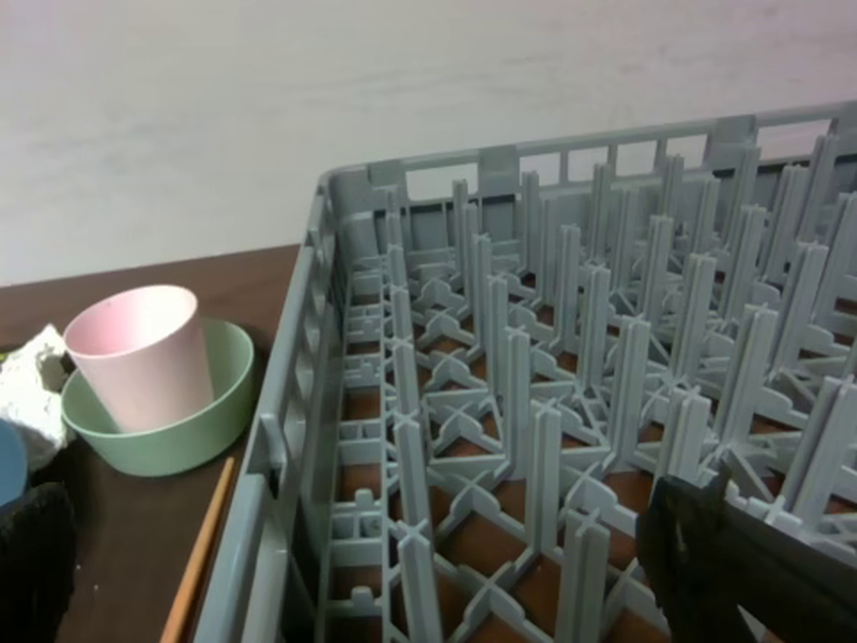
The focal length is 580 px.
Tell me how much farther the gripper must advance to line up with the pink cup. Tell me briefly.

The pink cup: 20.0 centimetres.

How far forward of the tool tip is the green bowl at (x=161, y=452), along the tool axis? Tell me briefly.

About 18.6 centimetres.

quick check: the green bowl left or right of the tool tip
Tell me briefly.

Confirmed: left.

What's the horizontal offset of the pink cup from the tool tip in this view? Tell me briefly.

Probably 9.9 centimetres left.

